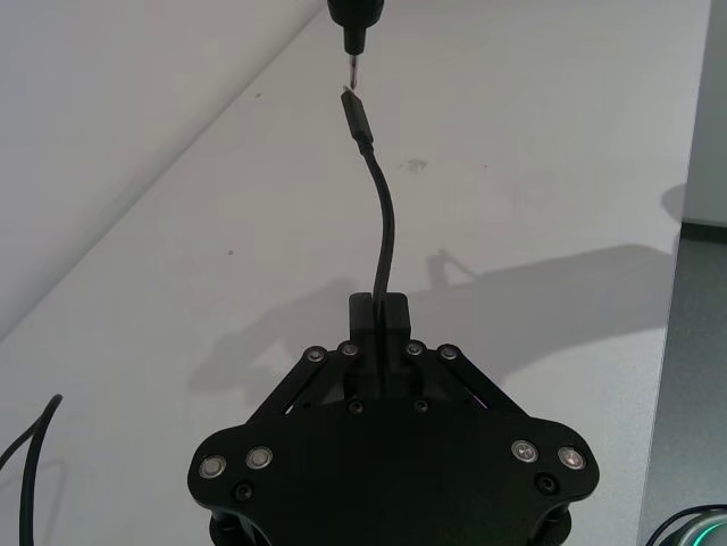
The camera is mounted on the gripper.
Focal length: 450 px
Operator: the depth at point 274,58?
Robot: About 76.4 cm from the camera.
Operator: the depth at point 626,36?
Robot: About 51.1 cm from the camera.
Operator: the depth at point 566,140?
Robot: About 40.4 cm from the camera.
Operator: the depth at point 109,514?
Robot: About 26.8 cm from the camera.
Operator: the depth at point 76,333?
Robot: About 37.6 cm from the camera.
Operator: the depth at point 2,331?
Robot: About 40.1 cm from the camera.
